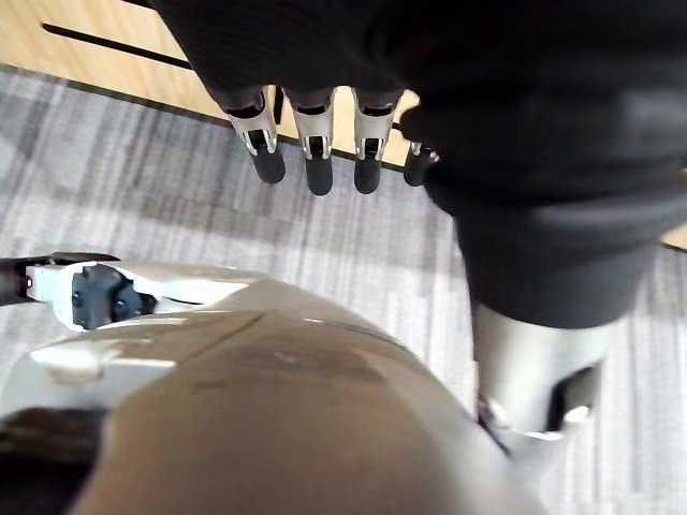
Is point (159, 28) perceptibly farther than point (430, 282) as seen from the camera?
No

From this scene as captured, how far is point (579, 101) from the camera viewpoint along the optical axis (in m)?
0.05

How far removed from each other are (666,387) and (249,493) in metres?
1.13

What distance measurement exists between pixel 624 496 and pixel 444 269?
2.233ft

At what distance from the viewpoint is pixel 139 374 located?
9.5cm

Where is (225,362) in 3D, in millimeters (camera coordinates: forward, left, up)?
(103, 40, -30)

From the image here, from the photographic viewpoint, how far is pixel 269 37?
71 mm

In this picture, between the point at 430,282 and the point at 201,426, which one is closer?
the point at 201,426

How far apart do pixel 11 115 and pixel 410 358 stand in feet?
2.46

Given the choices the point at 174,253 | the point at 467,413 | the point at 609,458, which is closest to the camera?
the point at 467,413

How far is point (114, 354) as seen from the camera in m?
0.10

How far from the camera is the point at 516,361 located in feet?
0.26

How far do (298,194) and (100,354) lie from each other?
21.87 inches

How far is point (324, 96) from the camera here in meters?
0.12

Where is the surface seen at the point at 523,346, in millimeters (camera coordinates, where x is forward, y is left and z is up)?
(77, -40, -19)

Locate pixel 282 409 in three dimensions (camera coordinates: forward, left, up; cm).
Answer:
(9.1, 1.9, -3.9)

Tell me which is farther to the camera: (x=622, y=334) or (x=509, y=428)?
(x=622, y=334)

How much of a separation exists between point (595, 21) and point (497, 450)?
10.1cm

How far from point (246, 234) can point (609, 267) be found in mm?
582

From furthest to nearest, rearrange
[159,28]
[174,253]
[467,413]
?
[174,253], [159,28], [467,413]

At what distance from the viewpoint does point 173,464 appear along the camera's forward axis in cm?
7.5

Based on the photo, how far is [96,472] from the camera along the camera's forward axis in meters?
0.07

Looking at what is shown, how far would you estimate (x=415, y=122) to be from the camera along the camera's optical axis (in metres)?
0.07
